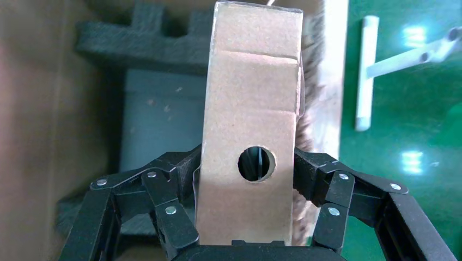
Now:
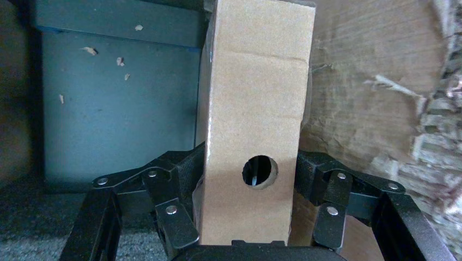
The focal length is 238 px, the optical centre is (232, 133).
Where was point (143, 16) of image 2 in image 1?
[182, 82]
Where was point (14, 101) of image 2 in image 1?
[108, 131]
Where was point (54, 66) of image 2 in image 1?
[130, 111]
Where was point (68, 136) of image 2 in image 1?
[133, 153]
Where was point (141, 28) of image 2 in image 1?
[181, 89]
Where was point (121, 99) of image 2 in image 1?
[165, 131]
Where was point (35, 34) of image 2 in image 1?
[122, 94]
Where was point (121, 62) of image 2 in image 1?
[168, 108]
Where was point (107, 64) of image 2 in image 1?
[159, 110]
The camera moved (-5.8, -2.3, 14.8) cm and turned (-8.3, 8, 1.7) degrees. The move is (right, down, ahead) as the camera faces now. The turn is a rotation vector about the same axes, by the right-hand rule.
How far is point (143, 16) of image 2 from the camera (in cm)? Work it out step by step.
Match in image 1: (182, 82)
Lens distortion: small
Without the rotation = (182, 82) rotated by (8.3, -8, -1.7) degrees = (141, 44)
Disparity in y = 44 - 16 = 28 px
Pixels from centre = 44 - 133 = -89 px
Depth = (focal length * move down - pixels from centre * move ahead) / disparity = (238 * (-2.3) - (-89) * 14.8) / 28 = (-547.4 - (-1317.2)) / 28 = 769.8 / 28 = 27.5 cm
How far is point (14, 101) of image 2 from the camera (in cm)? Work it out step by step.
Match in image 1: (108, 131)
Lens distortion: small
Without the rotation = (108, 131) rotated by (8.3, -8, -1.7) degrees = (60, 99)
Disparity in x = 60 - 14 = 46 px
Pixels from centre = 60 - 232 = -172 px
Depth = (focal length * move right - pixels from centre * move ahead) / disparity = (238 * (-5.8) - (-172) * 14.8) / 46 = (-1380.4 - (-2545.6)) / 46 = 1165.2 / 46 = 25.3 cm
